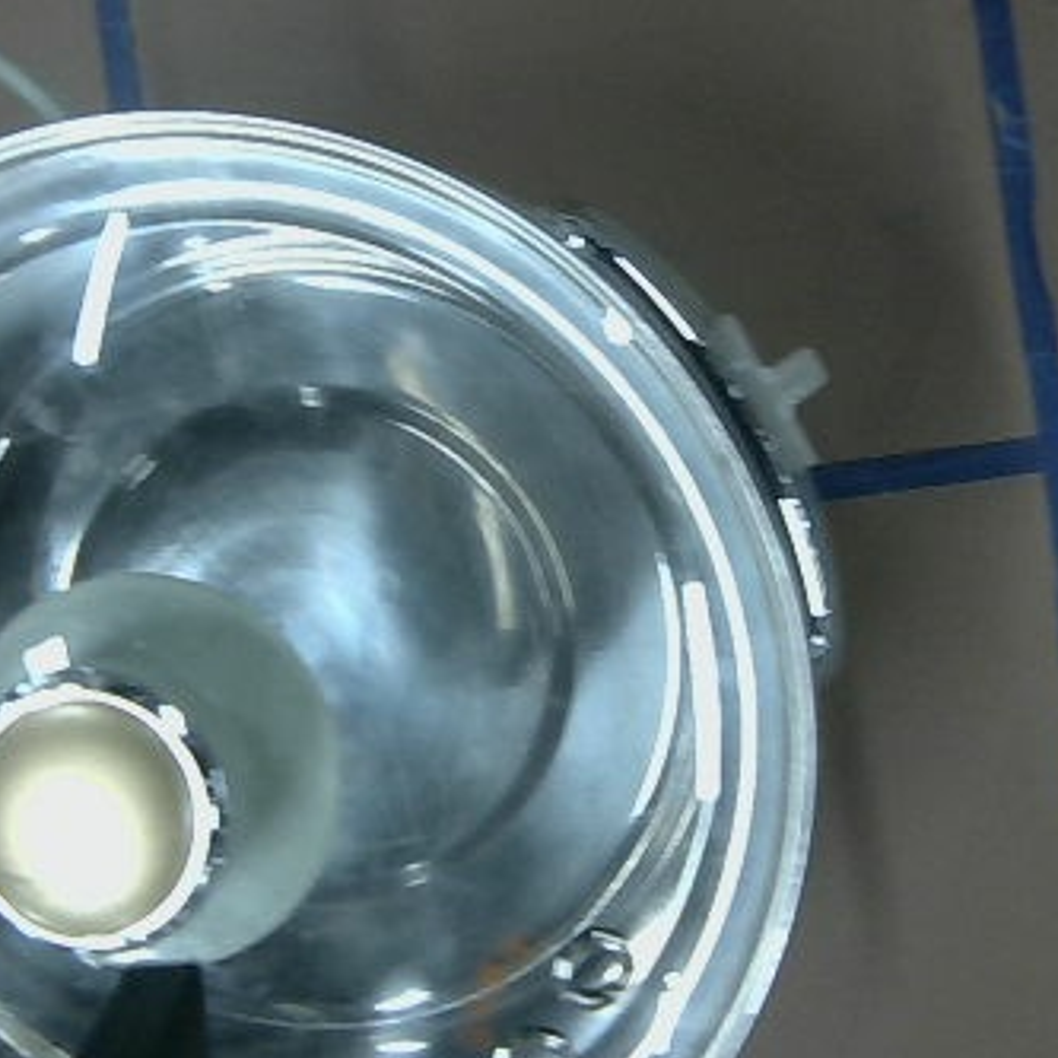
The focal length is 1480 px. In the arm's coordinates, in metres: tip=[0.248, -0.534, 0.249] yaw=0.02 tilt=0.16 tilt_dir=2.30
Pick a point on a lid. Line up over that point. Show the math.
Lid: at (255, 360)
Going straight down, the gripper lands at: (673, 728)
Gap right in the image ≈ -0.096 m
Gap up in the image ≈ 0.084 m
Image right, in the arm's axes = (cos(yaw), sin(yaw)) = (cos(0.02), sin(0.02)) = (1.000, 0.020)
Image up, in the arm's axes = (-sin(yaw), cos(yaw)) = (-0.020, 1.000)
Move = gap right * image right + gap up * image up = -0.096 * (1.000, 0.020) + 0.084 * (-0.020, 1.000) = (-0.098, 0.082) m
Target = tip + move = (0.248, -0.534) + (-0.098, 0.082) = (0.150, -0.452) m
Length of the move = sqrt((-0.098)^2 + 0.082^2) = 0.128 m
Already lined up (within 0.02 m)? 0.128 >= 0.02, so no
